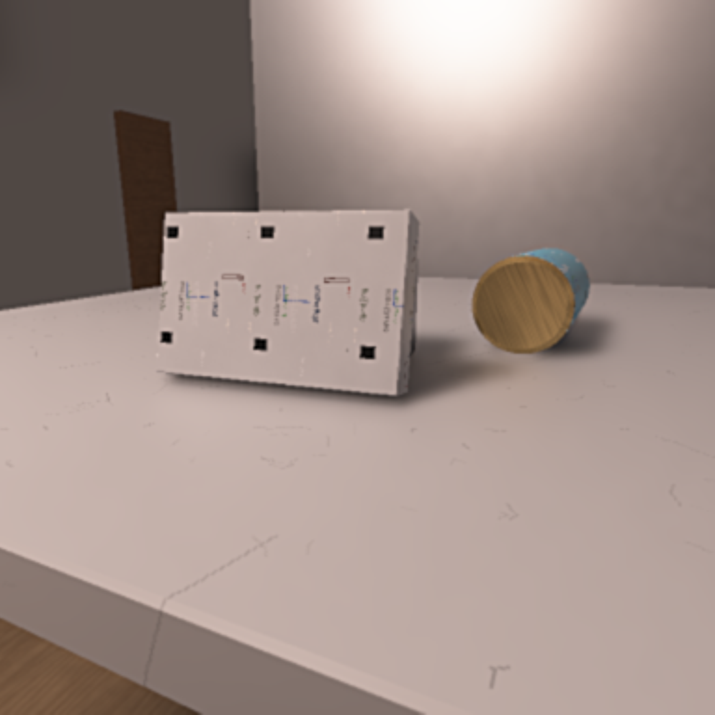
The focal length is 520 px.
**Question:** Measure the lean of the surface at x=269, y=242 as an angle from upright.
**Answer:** 13 degrees

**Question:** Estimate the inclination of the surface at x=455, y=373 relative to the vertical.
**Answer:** 90 degrees

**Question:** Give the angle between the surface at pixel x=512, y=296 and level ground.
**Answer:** 90 degrees

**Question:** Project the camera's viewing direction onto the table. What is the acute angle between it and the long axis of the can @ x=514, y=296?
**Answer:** 28 degrees

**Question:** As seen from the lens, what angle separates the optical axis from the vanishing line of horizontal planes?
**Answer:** 14 degrees

